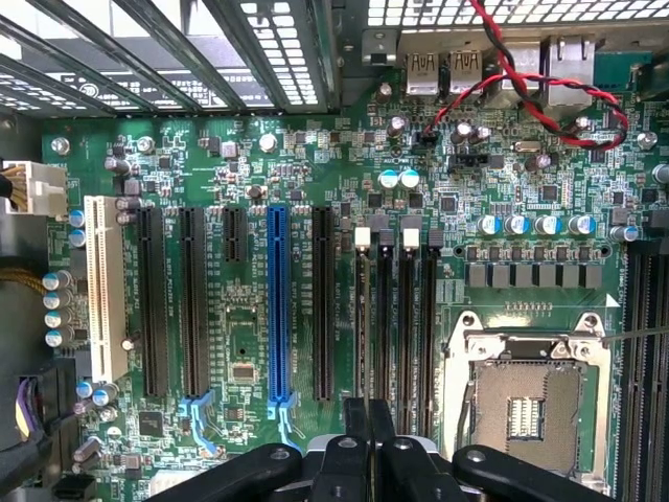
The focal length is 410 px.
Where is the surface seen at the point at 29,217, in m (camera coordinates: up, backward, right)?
(0.019, -0.194, -0.145)

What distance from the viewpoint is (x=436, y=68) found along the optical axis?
170mm

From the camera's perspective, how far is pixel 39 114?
7.45 inches

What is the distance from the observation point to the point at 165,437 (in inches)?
8.10

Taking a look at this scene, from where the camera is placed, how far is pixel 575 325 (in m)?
0.19

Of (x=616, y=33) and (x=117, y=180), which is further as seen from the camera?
(x=117, y=180)

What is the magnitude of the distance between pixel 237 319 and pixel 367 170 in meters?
0.09

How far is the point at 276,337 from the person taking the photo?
7.51 inches

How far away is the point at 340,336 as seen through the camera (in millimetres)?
198

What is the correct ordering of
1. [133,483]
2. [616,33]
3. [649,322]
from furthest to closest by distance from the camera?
[133,483]
[649,322]
[616,33]

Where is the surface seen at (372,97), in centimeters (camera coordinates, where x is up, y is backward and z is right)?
(7.2, -18.8, 1.8)

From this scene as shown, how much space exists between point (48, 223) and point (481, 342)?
8.50 inches

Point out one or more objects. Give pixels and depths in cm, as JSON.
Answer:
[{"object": "processor socket", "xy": [529, 403], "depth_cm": 19.5}, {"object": "motherboard", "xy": [239, 208], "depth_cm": 18.6}]

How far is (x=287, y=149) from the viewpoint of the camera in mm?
192

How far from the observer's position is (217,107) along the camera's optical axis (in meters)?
0.18

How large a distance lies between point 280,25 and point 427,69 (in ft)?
0.28

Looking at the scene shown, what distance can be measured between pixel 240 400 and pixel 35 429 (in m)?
0.08
